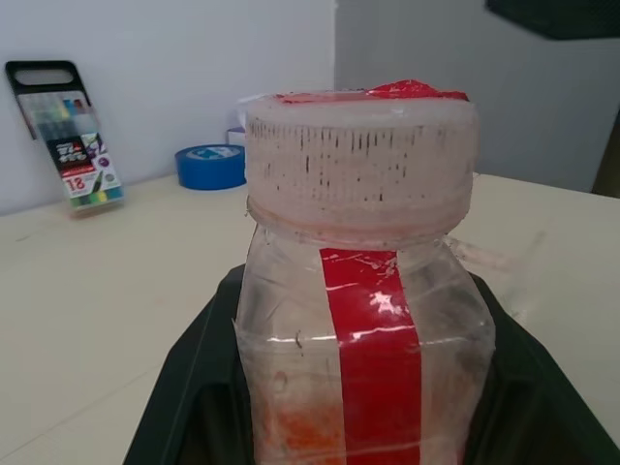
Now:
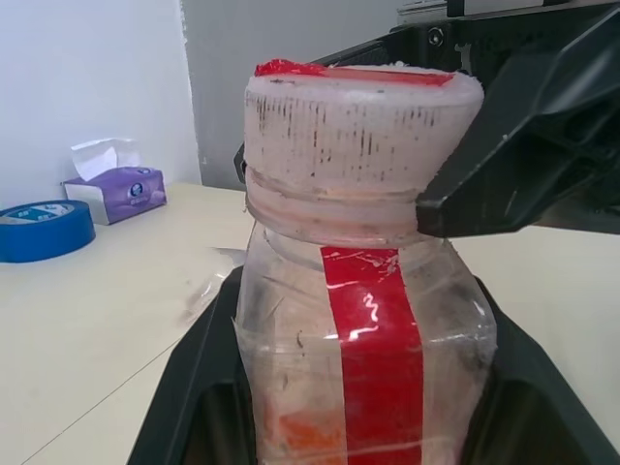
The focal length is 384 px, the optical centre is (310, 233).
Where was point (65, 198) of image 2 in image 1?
[227, 142]
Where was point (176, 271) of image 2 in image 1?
hidden
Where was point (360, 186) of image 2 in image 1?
moved
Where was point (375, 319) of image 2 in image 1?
moved
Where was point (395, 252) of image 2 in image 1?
moved
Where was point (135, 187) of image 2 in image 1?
hidden
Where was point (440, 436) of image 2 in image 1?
moved
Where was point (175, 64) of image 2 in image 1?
[325, 28]
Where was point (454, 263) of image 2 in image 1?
on the gripper
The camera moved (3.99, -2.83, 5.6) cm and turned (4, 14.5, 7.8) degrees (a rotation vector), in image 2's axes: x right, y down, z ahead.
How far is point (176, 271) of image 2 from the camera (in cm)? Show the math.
In image 1: hidden, so can't triangulate
Depth by eye ≈ 42.3 cm
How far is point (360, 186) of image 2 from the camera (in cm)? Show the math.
In image 1: it moved, so can't triangulate
Depth by eye ≈ 5.8 cm
